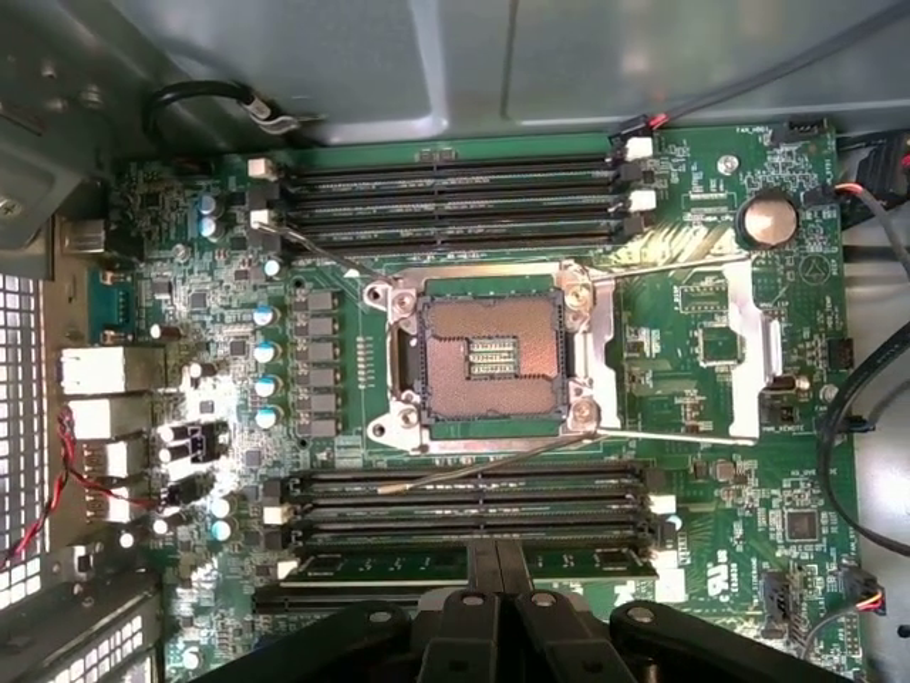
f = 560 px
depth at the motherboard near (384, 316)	23.3 centimetres.
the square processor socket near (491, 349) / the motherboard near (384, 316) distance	4.6 centimetres.
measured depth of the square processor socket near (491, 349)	22.9 centimetres.
